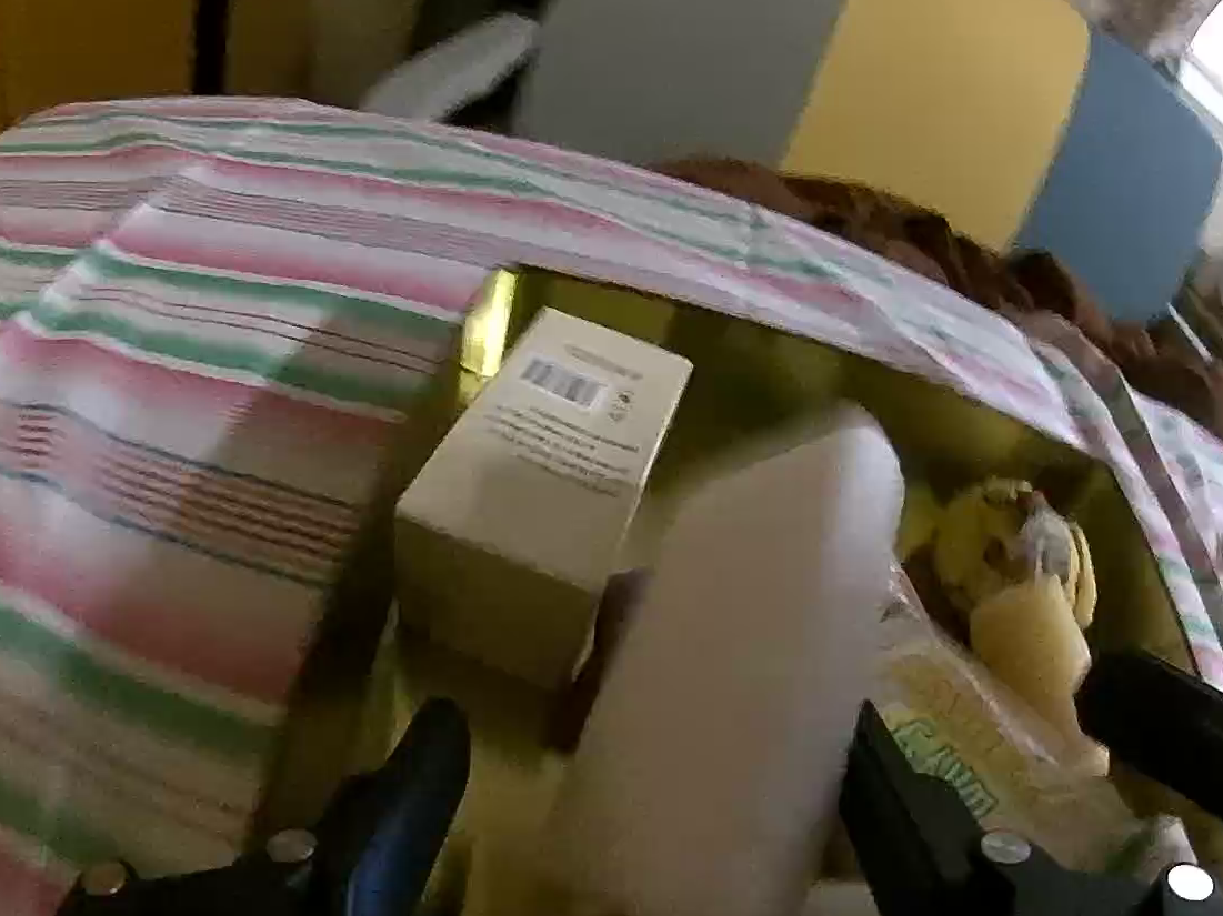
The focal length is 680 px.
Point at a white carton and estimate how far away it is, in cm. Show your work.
Position in the image: (540, 485)
Edge pixels: (435, 450), (628, 537)
Size in the image = √((628 − 435)² + (537 − 450)²) = 212 px
Real size ≈ 5.0 cm
Distance from the camera = focal length × real size ÷ size in the image = 680 × 5.0 ÷ 212 = 16.0 cm
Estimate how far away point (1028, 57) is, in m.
0.693
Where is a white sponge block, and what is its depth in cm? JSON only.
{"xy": [740, 674], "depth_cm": 10.0}
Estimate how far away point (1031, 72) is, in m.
0.706
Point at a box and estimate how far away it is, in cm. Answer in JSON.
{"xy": [773, 374], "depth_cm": 24.3}
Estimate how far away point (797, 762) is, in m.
0.093
